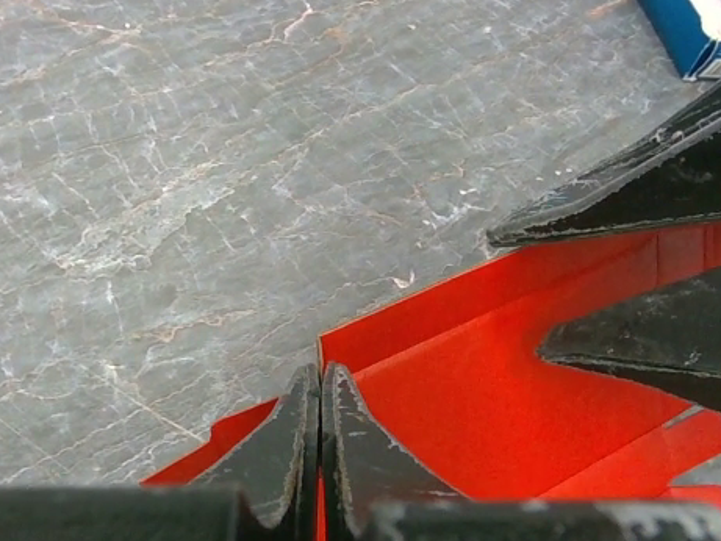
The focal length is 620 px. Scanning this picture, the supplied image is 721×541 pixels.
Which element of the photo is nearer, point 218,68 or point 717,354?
point 717,354

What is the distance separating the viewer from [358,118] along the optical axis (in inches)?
14.61

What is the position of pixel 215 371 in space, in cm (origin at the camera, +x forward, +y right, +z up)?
(27.2, -6.6, -4.6)

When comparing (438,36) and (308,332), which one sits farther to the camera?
(438,36)

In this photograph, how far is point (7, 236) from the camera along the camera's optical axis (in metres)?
0.301

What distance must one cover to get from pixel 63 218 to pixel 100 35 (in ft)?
0.486

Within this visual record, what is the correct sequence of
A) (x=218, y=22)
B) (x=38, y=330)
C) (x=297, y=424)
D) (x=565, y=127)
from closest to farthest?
(x=297, y=424) → (x=38, y=330) → (x=565, y=127) → (x=218, y=22)

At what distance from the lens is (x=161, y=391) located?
0.866ft

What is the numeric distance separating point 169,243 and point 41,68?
159 millimetres

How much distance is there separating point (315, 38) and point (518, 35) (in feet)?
0.457

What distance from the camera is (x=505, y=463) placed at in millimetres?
191

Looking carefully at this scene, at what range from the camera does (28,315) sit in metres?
0.278

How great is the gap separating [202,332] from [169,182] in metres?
0.095

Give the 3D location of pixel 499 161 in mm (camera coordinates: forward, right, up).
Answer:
(362, 80, 62)

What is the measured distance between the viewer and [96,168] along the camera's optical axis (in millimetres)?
331

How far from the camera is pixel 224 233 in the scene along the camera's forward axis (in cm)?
31.5

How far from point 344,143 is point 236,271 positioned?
10.6cm

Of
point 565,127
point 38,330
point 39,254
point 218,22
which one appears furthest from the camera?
point 218,22

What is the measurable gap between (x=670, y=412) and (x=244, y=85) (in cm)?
29.1

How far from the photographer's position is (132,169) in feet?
1.091

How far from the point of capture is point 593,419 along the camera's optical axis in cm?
20.2

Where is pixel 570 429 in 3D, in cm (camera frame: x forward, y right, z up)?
(19.9, 6.8, -5.2)
